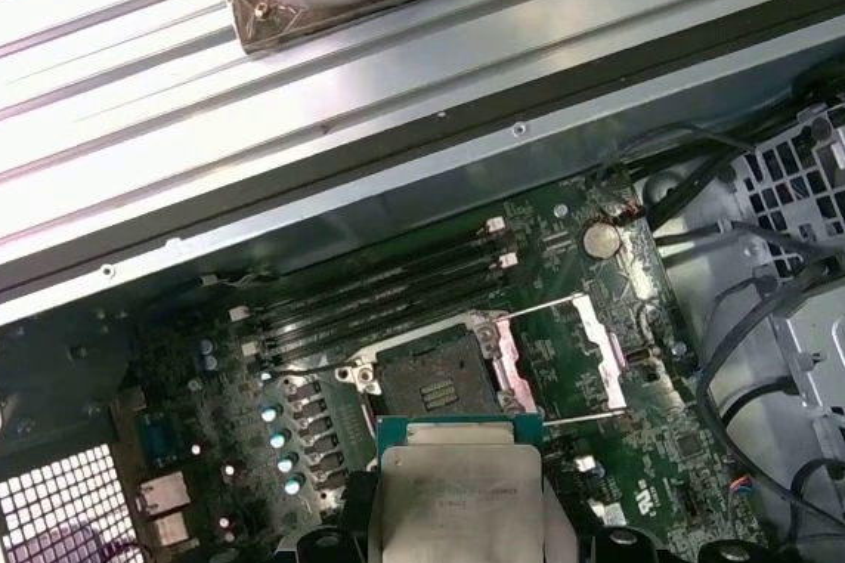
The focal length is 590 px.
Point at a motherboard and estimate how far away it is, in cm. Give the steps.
Location: (531, 302)
Opposite edges: (141, 501), (693, 352)
Span in the image = sqrt((693 - 141)**2 + (501 - 352)**2) = 572 px
True span ~ 30.3 cm
Distance = focal length * true span / span in the image = 590 * 30.3 / 572 = 31.3 cm
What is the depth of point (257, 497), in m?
0.32
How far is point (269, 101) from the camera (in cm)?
36.7
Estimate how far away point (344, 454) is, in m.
0.32
